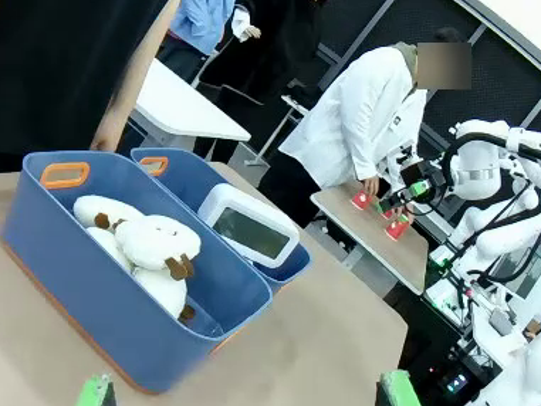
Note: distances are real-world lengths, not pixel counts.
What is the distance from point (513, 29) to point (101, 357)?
14.344ft

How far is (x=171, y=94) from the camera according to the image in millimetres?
1654

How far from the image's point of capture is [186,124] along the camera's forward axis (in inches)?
58.48

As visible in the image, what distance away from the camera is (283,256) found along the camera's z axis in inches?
30.06

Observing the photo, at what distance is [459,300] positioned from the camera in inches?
75.06

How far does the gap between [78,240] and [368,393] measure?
505mm

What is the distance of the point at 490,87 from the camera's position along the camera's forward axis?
4.120 metres

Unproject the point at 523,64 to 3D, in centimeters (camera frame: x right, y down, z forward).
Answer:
(217.5, -123.2, 398.9)

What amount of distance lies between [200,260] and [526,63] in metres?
4.261

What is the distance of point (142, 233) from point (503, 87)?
4270 mm

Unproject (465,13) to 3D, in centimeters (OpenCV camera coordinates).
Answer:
(168.9, -167.5, 408.0)

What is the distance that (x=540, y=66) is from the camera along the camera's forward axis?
3.857 meters

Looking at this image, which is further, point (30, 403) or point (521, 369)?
point (521, 369)

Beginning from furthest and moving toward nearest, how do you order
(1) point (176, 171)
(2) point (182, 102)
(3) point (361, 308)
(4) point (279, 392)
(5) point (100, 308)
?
(2) point (182, 102) > (3) point (361, 308) > (1) point (176, 171) > (4) point (279, 392) > (5) point (100, 308)

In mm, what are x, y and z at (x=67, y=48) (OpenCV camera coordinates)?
(-280, -221, 663)

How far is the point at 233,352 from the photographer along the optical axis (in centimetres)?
61.3

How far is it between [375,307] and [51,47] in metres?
0.807

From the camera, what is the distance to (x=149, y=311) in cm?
43.3

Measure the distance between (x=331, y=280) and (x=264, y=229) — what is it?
0.349 meters

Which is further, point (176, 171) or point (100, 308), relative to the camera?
point (176, 171)

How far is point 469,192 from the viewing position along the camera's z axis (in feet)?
3.787

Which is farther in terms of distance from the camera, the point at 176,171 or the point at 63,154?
the point at 176,171

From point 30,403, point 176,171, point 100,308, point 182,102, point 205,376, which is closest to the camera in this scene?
point 30,403
